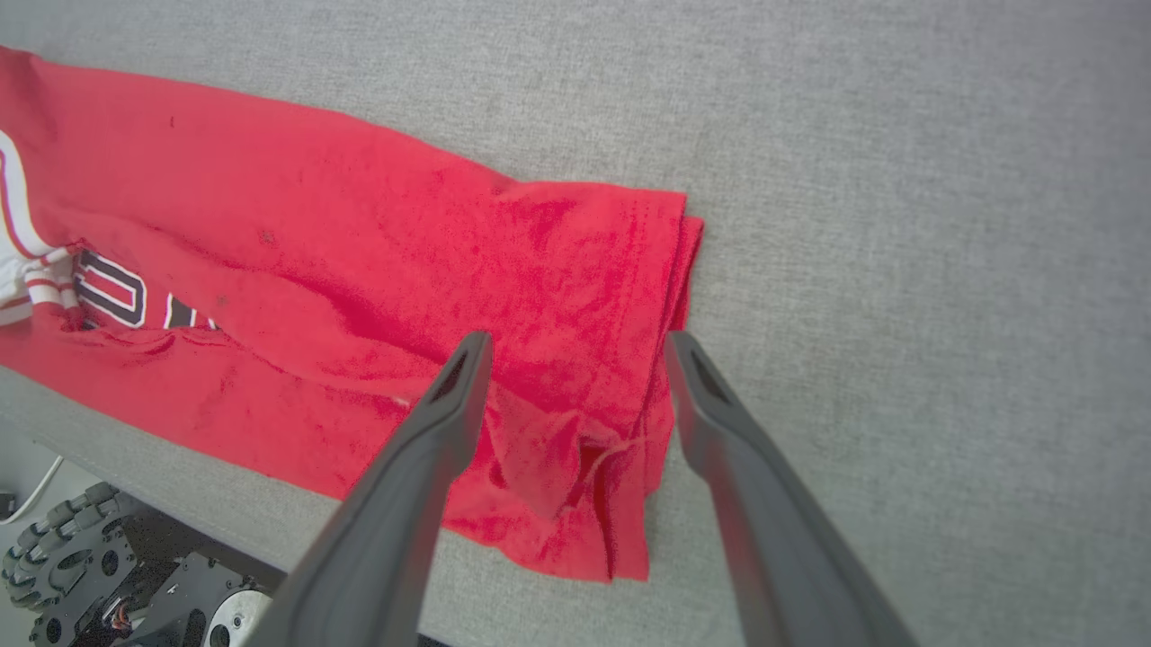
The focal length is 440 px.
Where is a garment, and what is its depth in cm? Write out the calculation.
Pixel: (257, 212)
Endpoints: (284, 479), (367, 124)
Apparent size = √((367 - 284)² + (479 - 124)²) = 365 px
Physical size ≈ 14.4 cm
Depth = focal length · physical size / apparent size = 440 · 14.4 / 365 = 17.4 cm
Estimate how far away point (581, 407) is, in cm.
14.8
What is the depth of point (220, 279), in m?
0.18
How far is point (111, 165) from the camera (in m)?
0.21
